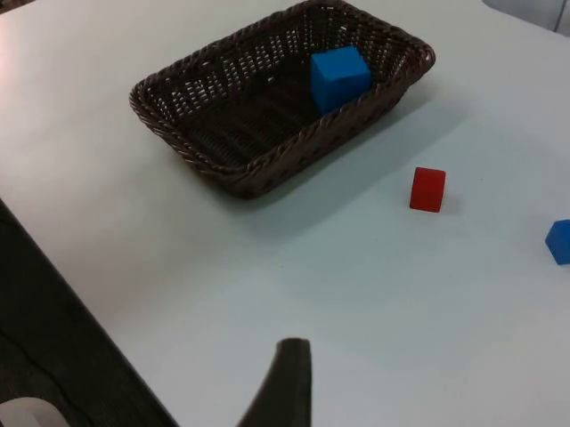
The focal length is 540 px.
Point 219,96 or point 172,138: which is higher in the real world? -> point 172,138
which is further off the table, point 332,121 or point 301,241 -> point 332,121
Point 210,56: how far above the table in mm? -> 65
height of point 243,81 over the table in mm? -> 24
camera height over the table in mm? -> 386
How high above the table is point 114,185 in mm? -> 0
